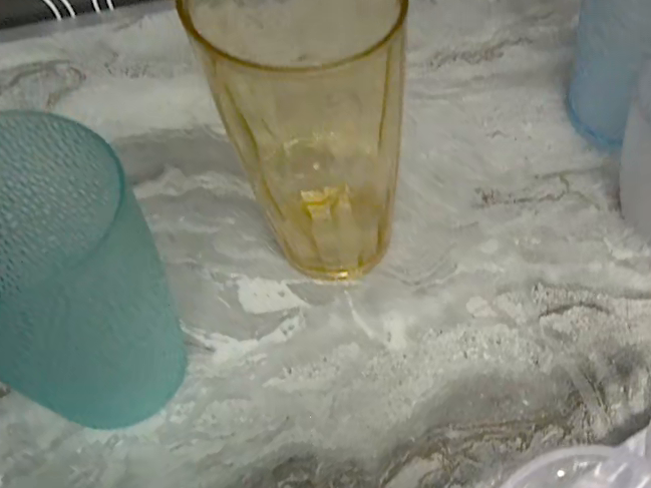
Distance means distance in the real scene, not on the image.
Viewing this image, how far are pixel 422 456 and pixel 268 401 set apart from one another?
7.8cm

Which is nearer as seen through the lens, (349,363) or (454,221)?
(349,363)

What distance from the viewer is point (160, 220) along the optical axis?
0.406 m

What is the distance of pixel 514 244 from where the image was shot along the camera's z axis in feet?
1.221

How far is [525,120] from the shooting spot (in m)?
0.425

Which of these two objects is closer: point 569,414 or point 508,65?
point 569,414

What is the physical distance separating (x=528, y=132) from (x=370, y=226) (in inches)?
5.67

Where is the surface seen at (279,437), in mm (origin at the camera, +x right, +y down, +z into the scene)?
(-19, 84, 325)

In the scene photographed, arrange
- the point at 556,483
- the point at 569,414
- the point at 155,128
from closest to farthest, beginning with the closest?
the point at 556,483 < the point at 569,414 < the point at 155,128

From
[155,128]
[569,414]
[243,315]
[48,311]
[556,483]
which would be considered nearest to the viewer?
[556,483]

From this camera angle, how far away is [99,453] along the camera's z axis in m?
0.333

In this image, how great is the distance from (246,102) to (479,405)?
16.2 centimetres

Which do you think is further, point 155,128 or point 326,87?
point 155,128

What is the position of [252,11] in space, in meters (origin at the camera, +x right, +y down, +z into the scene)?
(-0.024, -0.088, 0.315)

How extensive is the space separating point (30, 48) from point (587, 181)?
34.1cm

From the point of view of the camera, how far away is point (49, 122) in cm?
29.0

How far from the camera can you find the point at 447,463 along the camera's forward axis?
30.5cm

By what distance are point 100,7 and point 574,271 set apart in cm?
36.8

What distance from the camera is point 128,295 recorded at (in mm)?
276

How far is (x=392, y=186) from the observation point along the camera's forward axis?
330 millimetres

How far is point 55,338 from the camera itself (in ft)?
0.865

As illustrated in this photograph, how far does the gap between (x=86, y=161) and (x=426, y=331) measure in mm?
160

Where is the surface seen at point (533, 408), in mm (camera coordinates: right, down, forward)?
(101, 75, 314)
